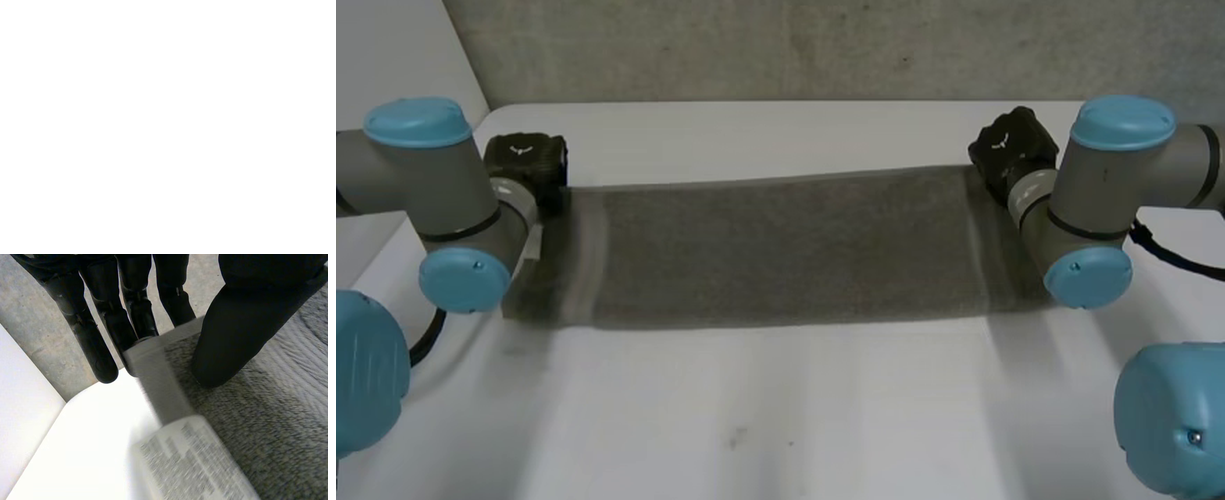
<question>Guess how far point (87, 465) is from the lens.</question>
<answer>around 23.2 cm</answer>
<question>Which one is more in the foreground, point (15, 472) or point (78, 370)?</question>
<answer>point (15, 472)</answer>
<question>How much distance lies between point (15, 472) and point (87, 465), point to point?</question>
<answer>around 14.2 cm</answer>
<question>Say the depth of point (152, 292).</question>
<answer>around 46.8 cm</answer>
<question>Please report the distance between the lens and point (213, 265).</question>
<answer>around 47.1 cm</answer>
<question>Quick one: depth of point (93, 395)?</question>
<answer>around 44.6 cm</answer>
